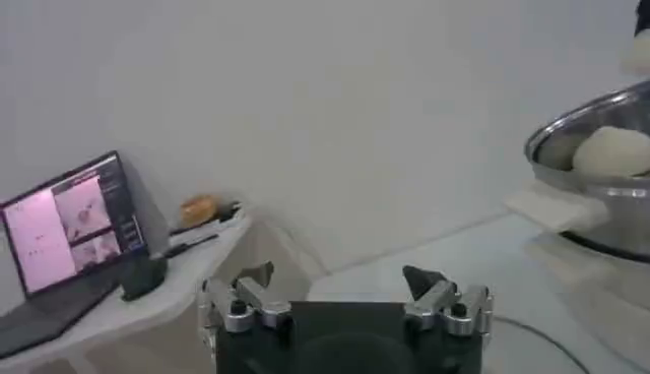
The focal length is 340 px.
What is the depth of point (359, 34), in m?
0.630
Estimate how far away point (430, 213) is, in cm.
70.1
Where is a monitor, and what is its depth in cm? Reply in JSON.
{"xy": [71, 221], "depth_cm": 77.5}
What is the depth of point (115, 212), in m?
0.750
